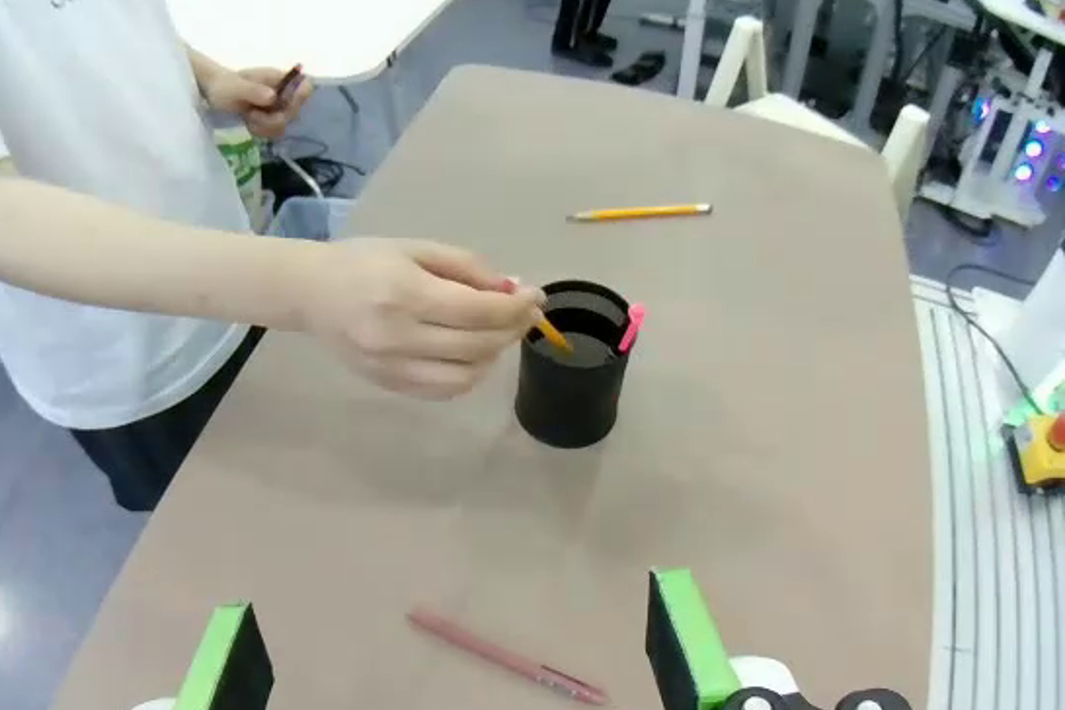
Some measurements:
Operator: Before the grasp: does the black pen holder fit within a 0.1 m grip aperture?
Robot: Yes.
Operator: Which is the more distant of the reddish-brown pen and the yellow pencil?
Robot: yellow pencil
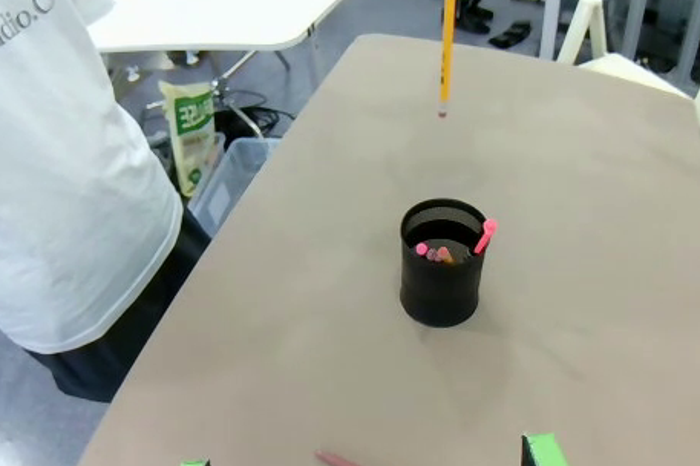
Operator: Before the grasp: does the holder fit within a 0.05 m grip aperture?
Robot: No.
